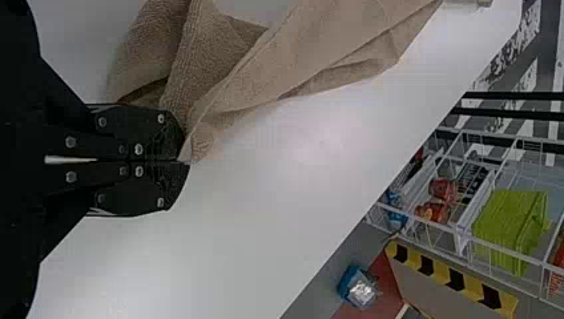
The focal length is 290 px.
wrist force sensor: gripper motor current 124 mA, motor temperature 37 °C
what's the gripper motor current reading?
124 mA
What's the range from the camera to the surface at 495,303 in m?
The camera is 1.633 meters from the surface at 495,303.
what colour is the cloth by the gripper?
the cloth is a beige or light brown colour.
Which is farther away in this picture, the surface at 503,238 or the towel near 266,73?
The surface at 503,238.
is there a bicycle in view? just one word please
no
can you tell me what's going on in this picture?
a black gripper is at the edge of a piece of fabric on a white surface, with wire baskets of items and a yellow and black striped strip off to the side.
